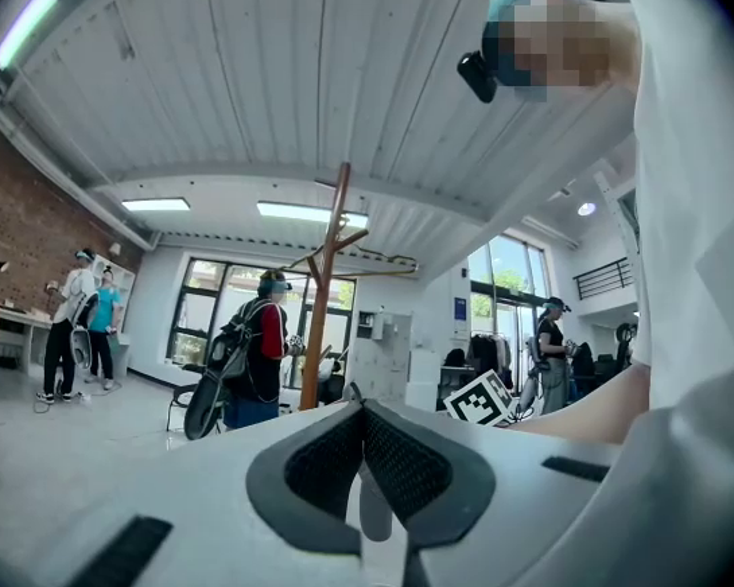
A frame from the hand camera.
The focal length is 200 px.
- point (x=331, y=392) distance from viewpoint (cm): 212
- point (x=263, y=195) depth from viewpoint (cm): 243
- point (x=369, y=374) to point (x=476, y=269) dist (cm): 379
